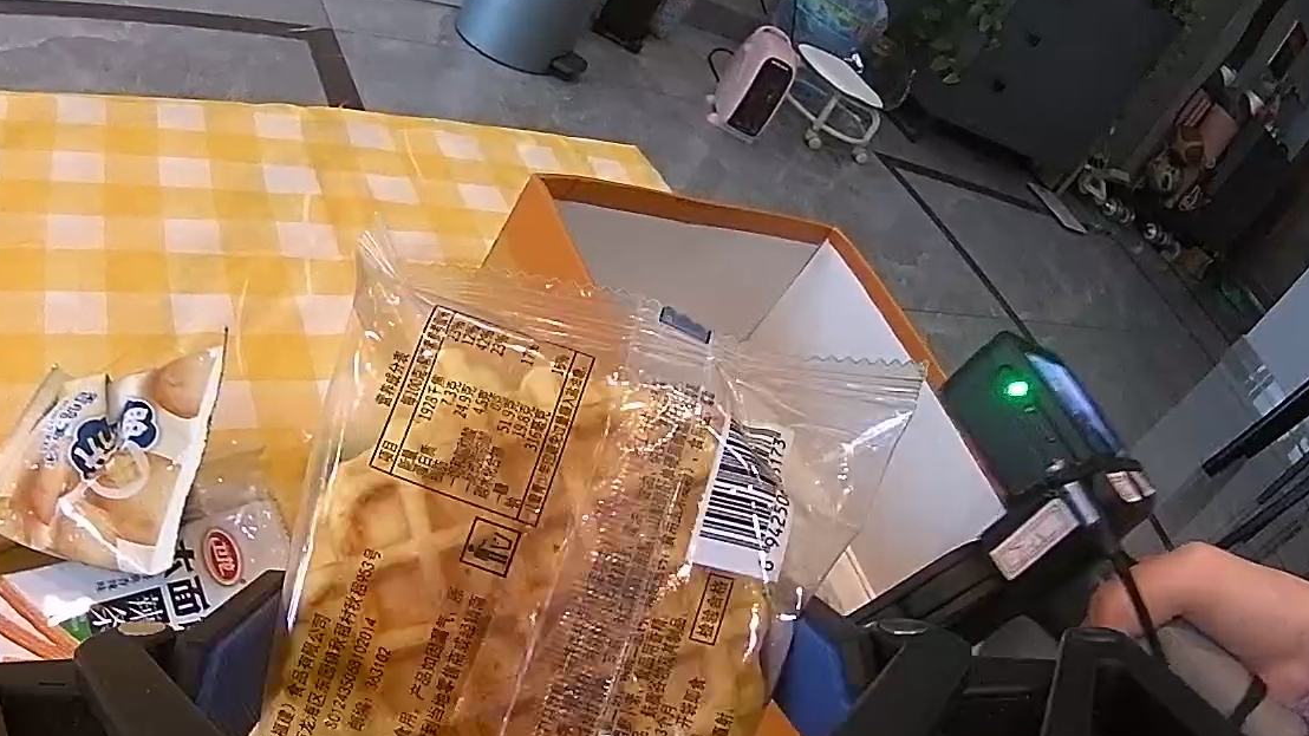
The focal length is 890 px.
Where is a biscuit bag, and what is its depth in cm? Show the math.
Position in the image: (568, 528)
Edge pixels: (296, 530), (785, 645)
Apparent size = √((785 − 296)² + (645 − 530)²) = 502 px
Real size ≈ 7.4 cm
Depth = focal length × real size / apparent size = 890 × 7.4 / 502 = 13.1 cm
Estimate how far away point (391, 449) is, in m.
0.128
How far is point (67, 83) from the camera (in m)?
1.090
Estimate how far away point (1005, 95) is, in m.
2.542
